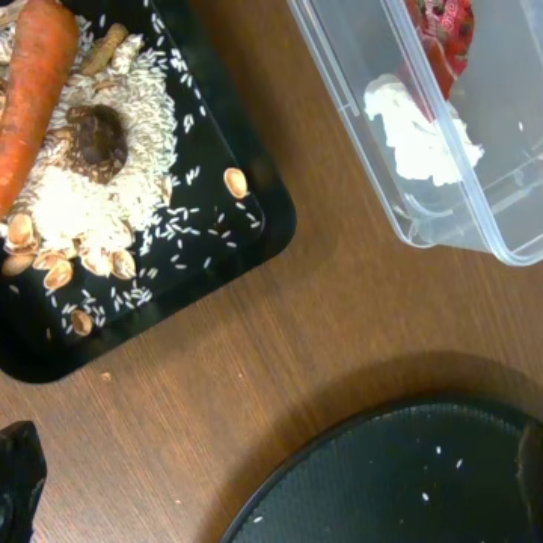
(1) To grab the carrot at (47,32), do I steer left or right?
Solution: Left, I think.
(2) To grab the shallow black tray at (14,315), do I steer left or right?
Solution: Left, I think.
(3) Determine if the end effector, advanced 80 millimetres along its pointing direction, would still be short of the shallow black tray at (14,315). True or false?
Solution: True.
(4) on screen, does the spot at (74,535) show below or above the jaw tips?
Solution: In the shot, the spot at (74,535) is below the jaw tips.
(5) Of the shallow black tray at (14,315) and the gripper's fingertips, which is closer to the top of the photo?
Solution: The shallow black tray at (14,315) is nearer the top of the photo than the gripper's fingertips.
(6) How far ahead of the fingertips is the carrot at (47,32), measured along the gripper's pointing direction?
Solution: Something like 21.6 centimetres.
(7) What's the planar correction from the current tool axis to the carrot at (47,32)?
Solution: The sideways and vertical offset from the gripper's axis to the carrot at (47,32) is 12.6 centimetres to the left and 7.3 centimetres up.
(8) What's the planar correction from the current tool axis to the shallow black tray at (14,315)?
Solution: It's 16.2 centimetres to the left and 7.9 centimetres down in the gripper's frame.
